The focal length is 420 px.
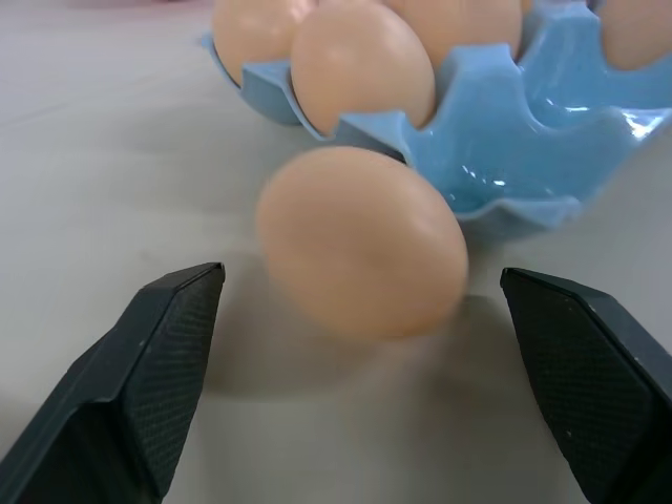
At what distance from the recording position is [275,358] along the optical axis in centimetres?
9.6

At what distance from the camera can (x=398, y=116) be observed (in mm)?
109

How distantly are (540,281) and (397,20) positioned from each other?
8.4 centimetres

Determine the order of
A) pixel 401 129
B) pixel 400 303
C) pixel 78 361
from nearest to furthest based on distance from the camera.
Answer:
pixel 78 361
pixel 400 303
pixel 401 129

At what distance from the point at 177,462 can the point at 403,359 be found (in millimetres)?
51

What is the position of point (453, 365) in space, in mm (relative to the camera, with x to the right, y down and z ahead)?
(27, 25, 94)

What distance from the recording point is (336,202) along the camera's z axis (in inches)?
3.18

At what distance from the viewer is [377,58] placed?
11.3 centimetres

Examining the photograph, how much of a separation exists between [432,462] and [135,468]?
0.052m

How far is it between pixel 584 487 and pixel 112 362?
0.079 meters

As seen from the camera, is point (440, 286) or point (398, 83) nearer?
point (440, 286)

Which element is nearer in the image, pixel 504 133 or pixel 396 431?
pixel 396 431

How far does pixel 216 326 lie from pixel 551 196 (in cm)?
9.8

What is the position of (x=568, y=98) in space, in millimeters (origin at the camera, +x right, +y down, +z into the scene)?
(82, -55, 144)

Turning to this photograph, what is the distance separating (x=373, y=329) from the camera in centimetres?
8.7

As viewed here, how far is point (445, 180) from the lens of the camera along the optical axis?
12.0 centimetres

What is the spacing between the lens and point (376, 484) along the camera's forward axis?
7.7 centimetres

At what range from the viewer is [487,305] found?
104mm

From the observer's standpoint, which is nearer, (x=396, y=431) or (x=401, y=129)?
(x=396, y=431)

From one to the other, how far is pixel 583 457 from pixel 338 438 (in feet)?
0.143

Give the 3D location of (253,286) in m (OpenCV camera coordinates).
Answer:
(-0.022, 0.009, 0.111)

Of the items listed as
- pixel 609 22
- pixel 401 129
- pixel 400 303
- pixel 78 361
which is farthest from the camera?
pixel 609 22

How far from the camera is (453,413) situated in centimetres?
8.6
